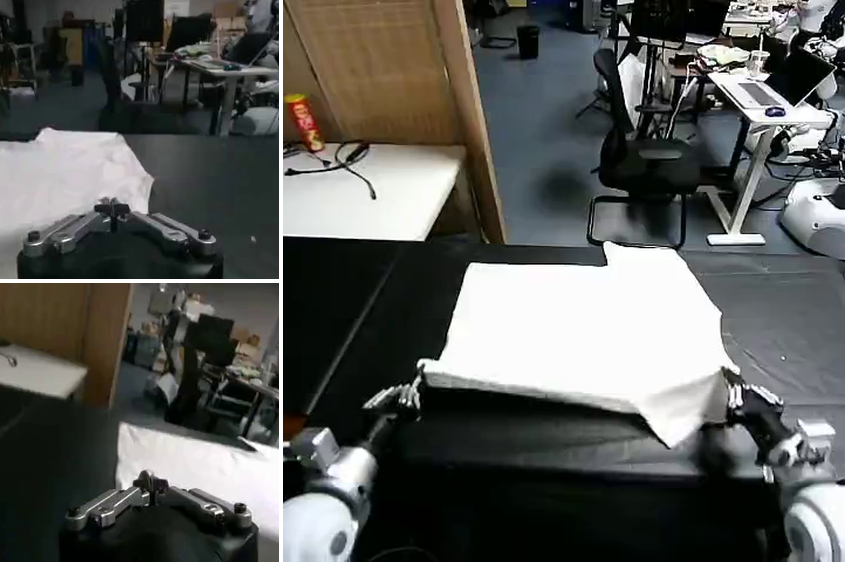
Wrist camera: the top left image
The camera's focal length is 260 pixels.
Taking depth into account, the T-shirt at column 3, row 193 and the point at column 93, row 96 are 416 centimeters apart.
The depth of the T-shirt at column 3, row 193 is 37 centimeters.
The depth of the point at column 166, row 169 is 48 centimeters.
